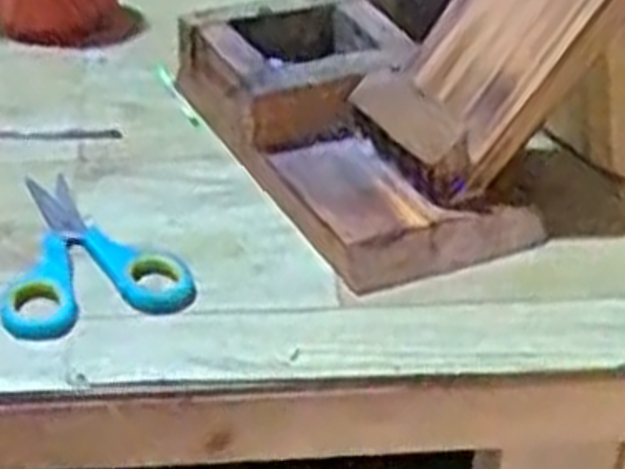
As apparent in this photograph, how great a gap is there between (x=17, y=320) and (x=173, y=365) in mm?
72

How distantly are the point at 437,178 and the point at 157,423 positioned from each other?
0.548 ft

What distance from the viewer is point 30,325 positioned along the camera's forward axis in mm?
512

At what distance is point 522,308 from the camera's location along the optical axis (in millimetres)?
529

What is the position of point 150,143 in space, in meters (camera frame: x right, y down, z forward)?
(-0.082, -0.046, 0.642)

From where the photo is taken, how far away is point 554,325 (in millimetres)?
521

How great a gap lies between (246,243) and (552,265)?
13.5 centimetres

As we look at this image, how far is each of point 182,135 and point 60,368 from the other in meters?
0.190

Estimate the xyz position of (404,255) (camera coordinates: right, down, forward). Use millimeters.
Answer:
(39, 9, 545)

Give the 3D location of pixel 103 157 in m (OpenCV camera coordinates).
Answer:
(-0.103, -0.038, 0.630)

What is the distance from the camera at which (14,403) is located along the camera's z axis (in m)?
0.482

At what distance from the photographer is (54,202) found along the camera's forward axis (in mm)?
583

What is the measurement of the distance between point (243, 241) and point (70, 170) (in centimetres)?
10.0

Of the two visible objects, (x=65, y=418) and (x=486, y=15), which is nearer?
(x=65, y=418)

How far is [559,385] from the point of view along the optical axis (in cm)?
50.6

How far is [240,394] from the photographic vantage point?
493mm

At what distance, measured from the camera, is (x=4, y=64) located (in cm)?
71.9

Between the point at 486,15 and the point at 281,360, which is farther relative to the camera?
the point at 486,15

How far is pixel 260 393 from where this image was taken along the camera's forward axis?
495 millimetres

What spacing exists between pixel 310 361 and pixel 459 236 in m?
0.101
